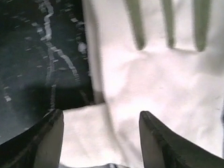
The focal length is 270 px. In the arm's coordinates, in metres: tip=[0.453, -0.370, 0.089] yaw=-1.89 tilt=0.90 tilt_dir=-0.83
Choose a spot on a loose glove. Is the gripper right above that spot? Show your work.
Loose glove: pixel (155, 73)
Going straight down, the gripper lands at: (55, 97)
Gap right in the image ≈ 0.080 m
Gap up in the image ≈ 0.017 m
Image right, in the arm's axes = (cos(yaw), sin(yaw)) = (cos(-1.89), sin(-1.89)) = (-0.314, -0.949)
Image up, in the arm's axes = (-sin(yaw), cos(yaw)) = (0.949, -0.314)
Move = gap right * image right + gap up * image up = 0.080 * (-0.314, -0.949) + 0.017 * (0.949, -0.314) = (-0.009, -0.081) m
New position = tip + move = (0.453, -0.370) + (-0.009, -0.081) = (0.444, -0.451) m
Length of the move = sqrt((-0.009)^2 + (-0.081)^2) = 0.081 m
Lined up (within 0.02 m)? 0.081 >= 0.02, so no
